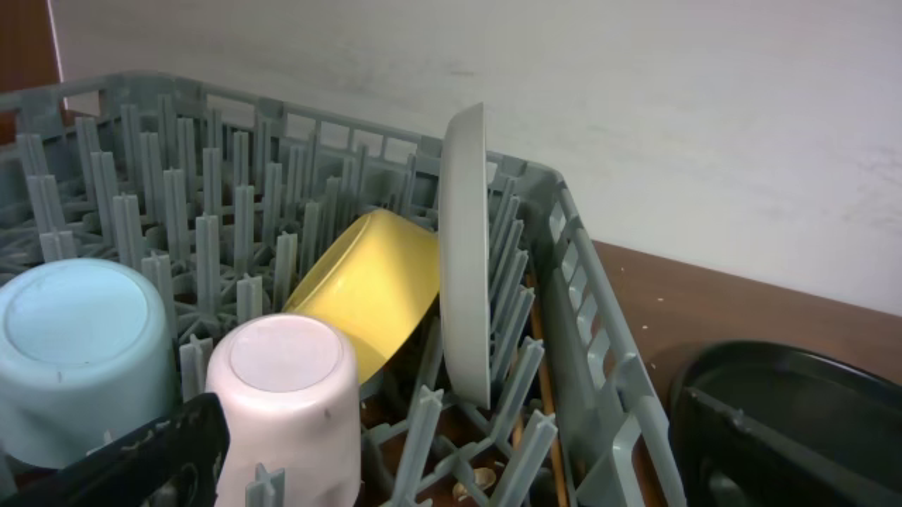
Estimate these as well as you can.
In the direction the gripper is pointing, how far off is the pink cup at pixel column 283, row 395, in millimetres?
59 mm
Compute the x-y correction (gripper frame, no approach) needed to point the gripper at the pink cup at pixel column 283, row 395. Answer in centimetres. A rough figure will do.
6 cm left / 5 cm down
